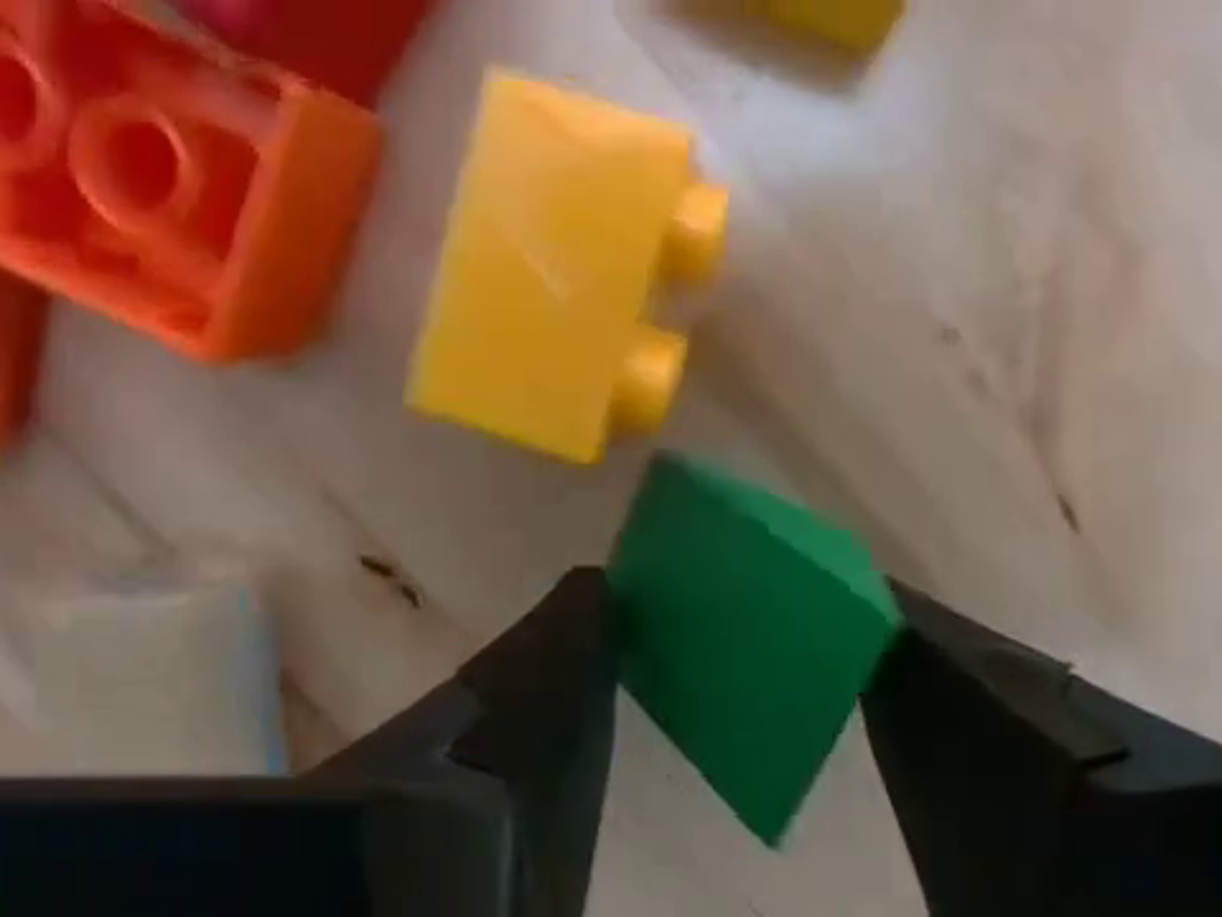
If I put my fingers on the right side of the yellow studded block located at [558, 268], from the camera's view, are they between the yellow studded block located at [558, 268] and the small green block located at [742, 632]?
yes

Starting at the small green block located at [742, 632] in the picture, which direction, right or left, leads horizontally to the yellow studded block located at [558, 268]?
left

